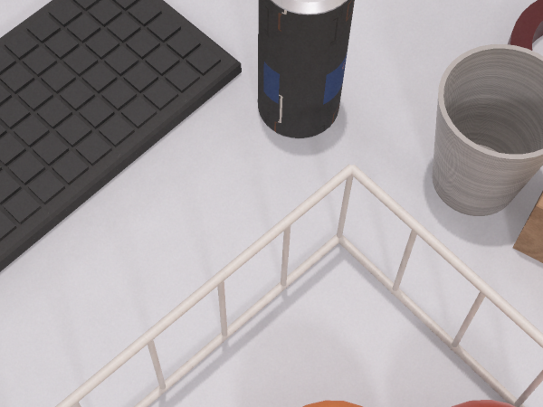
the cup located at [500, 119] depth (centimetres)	59
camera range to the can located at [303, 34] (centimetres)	52
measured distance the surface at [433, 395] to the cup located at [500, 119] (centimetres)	17
